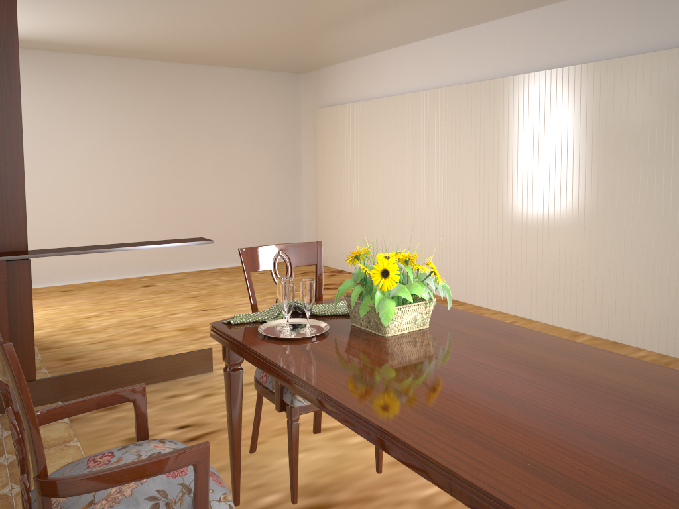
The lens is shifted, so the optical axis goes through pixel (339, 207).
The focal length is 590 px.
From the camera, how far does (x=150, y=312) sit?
5.01m

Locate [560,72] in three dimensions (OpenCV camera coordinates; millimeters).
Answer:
(1639, -1001, 4344)

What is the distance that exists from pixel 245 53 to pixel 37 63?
2114mm

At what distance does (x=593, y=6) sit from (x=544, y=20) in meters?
0.42

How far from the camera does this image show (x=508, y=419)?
42.5 inches

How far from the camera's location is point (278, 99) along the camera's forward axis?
24.7 ft

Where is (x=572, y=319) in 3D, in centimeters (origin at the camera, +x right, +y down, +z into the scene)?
(173, 83, 436)

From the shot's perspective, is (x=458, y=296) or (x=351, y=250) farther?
(x=351, y=250)

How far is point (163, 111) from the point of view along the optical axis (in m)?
6.74

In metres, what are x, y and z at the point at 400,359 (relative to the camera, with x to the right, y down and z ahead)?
(0.15, 0.37, 1.42)

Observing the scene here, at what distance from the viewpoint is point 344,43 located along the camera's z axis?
5819mm

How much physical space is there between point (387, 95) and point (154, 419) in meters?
4.25

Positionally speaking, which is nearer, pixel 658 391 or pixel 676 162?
pixel 658 391

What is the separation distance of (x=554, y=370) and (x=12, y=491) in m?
2.08

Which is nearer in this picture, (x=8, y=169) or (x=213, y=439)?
(x=213, y=439)

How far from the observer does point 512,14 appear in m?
4.75

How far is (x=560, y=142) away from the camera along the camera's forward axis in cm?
437

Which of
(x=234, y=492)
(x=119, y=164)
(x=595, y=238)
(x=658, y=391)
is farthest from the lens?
(x=119, y=164)

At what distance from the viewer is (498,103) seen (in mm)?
4856

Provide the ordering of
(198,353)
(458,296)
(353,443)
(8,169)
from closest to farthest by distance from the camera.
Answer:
(353,443) < (8,169) < (198,353) < (458,296)

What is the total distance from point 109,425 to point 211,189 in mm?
4504

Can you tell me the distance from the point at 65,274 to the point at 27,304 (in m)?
3.56

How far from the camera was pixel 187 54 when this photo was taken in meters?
6.29
